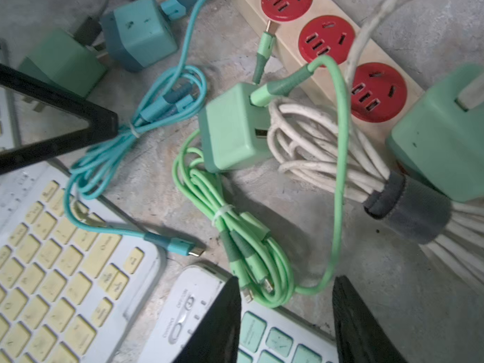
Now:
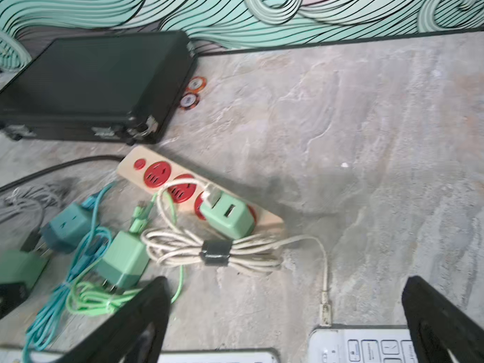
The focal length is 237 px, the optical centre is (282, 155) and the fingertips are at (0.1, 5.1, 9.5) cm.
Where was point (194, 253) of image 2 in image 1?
[362, 186]
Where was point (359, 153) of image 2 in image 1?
out of view
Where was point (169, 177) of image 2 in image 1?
[308, 12]
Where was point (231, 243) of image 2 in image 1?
[448, 205]
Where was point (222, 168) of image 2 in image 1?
[388, 38]
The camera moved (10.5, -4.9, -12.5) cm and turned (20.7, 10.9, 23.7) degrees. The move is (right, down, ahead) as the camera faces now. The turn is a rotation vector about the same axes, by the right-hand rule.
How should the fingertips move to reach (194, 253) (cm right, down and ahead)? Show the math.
Match in image 1: (362, 186)
Lens distortion: small
Corrected for the turn = (362, 186) rotated by (-20.7, -10.9, -23.7) degrees = (344, 246)
Disparity in x = 344 − 194 = 150 px
Pixels from centre = 344 − 282 = 62 px
Depth = (focal length × move right − pixels from centre × move ahead) ÷ disparity = (237 × 10.5 − 62 × (-12.5)) ÷ 150 = (2488.5 − (-775)) ÷ 150 = 3263.5 ÷ 150 = 21.8 cm
Right of the camera ≈ -8.1 cm
Down from the camera ≈ 8.4 cm
From the fingertips = (right, down, depth) − fingertips = (-8.1, 8.4, 21.8) − (0.1, 5.1, 9.5) = (-8.2, 3.3, 12.3) cm
Between the fingers? no
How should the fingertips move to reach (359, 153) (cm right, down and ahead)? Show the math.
Match in image 1: out of view, so can't triangulate
Estimated depth ≈ 32.7 cm
Right of the camera = (x − centre x) × depth ÷ focal length = (359 − 282) × 32.7 ÷ 237 = 10.6 cm
Down from the camera = (y − centre y) × depth ÷ focal length = (153 − 155) × 32.7 ÷ 237 = -0.3 cm
From the fingertips = (right, down, depth) − fingertips = (10.6, -0.3, 32.7) − (0.1, 5.1, 9.5) = (10.5, -5.4, 23.2) cm
Between the fingers? no
